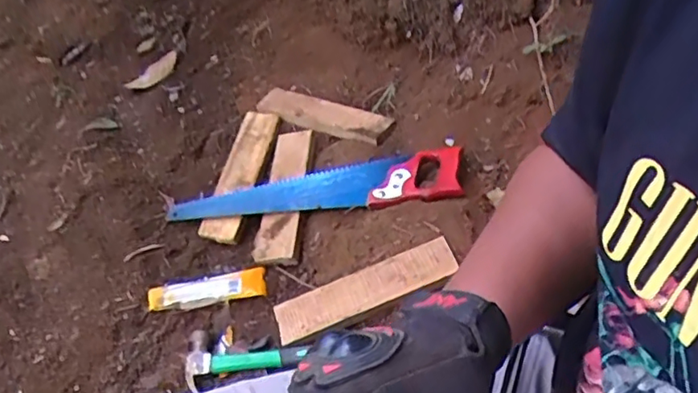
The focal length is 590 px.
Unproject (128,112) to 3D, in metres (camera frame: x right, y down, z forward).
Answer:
(-0.460, -0.175, 1.226)

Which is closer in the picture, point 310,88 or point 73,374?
point 73,374

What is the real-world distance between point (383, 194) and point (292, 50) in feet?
1.364

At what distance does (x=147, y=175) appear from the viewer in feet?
3.469

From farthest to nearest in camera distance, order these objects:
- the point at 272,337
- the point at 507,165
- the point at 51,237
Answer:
the point at 51,237
the point at 507,165
the point at 272,337

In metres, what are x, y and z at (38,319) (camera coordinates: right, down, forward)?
(-0.453, 0.179, 0.857)

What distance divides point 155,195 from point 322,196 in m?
0.322

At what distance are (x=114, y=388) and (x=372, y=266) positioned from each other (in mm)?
367

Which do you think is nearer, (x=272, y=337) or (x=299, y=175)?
(x=272, y=337)

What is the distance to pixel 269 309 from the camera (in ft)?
2.653

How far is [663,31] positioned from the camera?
0.282m

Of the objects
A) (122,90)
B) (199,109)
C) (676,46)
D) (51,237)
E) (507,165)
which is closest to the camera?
(676,46)

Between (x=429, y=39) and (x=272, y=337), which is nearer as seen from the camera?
(x=272, y=337)

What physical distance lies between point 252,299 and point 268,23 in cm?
56.3

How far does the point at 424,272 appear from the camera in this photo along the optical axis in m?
0.741

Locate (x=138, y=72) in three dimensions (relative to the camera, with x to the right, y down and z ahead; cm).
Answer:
(-46.8, -27.6, 130.8)

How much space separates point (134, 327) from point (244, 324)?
16.4cm

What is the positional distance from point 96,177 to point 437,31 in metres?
0.666

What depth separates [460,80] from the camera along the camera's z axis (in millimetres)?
919

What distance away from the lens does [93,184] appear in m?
1.077

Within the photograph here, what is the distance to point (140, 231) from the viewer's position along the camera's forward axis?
0.968 metres

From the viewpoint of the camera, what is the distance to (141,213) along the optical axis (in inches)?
39.20

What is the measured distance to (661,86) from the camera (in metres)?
0.277
